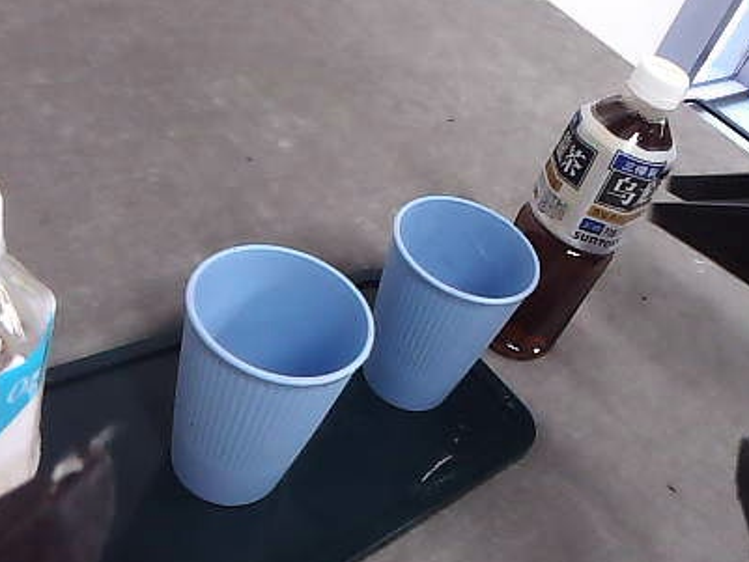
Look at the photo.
gripper pushed 860 mm where it points... still short of the dark bottle at (609, 159)? Write 1 for yes and 0 for no.
0

how much do we shift the wrist sideways to center the fingers on the dark bottle at (609, 159)
(in mm)
99 right

